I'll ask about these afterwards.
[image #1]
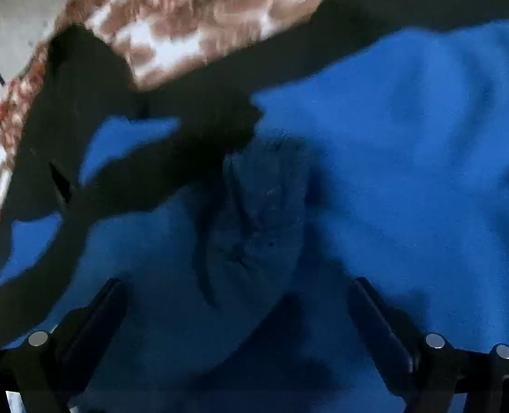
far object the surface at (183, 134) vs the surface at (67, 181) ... The surface at (67, 181)
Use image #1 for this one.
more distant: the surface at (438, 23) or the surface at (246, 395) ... The surface at (438, 23)
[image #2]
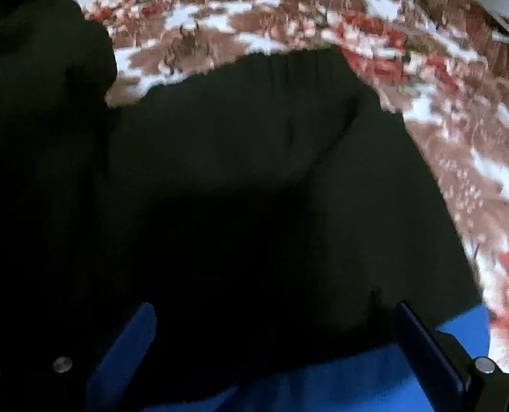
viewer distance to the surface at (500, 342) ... 0.153 m
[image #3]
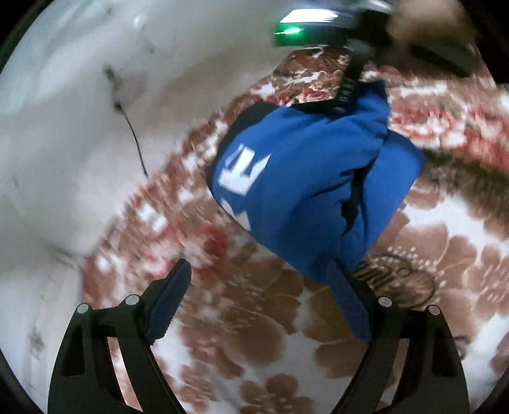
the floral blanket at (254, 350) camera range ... 0.189 m
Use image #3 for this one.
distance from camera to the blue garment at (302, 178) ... 0.198 m
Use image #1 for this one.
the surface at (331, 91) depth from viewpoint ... 0.171 m
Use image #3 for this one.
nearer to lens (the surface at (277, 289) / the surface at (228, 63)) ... The surface at (277, 289)
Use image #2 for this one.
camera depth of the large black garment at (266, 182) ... 0.182 m
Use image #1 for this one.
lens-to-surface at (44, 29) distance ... 0.469 m
